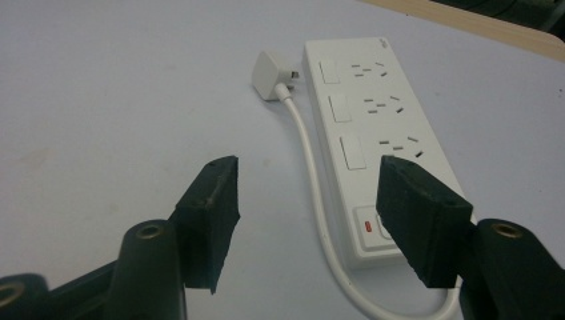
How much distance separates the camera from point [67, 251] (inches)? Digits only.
7.7
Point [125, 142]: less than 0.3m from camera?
Yep.
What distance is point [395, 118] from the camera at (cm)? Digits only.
23.7
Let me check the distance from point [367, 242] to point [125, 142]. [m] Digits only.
0.210
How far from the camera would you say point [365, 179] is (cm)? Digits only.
20.5
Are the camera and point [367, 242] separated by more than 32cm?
Nope.
